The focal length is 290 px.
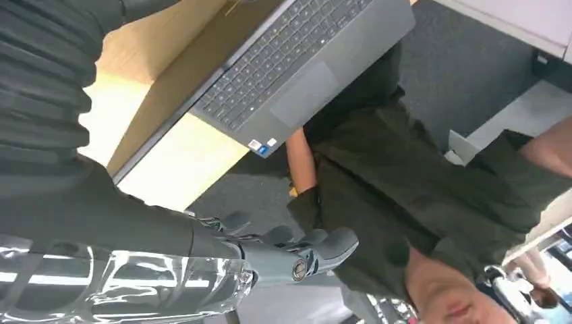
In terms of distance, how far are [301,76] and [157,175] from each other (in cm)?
30.3

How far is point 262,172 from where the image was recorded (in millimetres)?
1965

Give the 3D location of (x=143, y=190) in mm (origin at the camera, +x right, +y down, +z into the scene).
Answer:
(-258, 46, 522)

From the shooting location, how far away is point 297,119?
20.75 inches

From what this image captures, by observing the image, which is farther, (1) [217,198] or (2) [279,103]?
(1) [217,198]

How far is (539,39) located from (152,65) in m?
0.462

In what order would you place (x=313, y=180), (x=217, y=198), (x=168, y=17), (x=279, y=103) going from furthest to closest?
(x=217, y=198), (x=313, y=180), (x=279, y=103), (x=168, y=17)

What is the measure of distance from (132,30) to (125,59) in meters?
0.038

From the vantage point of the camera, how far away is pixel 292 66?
43.7cm

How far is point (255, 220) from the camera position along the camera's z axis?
7.831 ft

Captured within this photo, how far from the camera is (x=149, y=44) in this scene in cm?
36.1

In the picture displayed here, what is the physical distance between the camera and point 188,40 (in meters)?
0.378

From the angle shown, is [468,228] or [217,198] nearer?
[468,228]

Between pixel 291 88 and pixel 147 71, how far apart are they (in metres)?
0.209

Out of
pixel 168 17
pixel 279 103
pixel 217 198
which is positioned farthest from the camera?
pixel 217 198

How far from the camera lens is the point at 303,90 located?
0.483 metres

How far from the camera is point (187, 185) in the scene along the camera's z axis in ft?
1.857

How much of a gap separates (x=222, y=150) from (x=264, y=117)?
0.377 feet

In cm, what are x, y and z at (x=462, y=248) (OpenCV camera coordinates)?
(32.4, 15.4, 53.3)

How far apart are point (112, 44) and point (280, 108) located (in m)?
0.249

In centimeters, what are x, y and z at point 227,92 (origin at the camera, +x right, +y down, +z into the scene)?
(-8.5, -10.4, 41.9)

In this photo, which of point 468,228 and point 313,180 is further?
point 313,180

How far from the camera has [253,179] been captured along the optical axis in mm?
1983
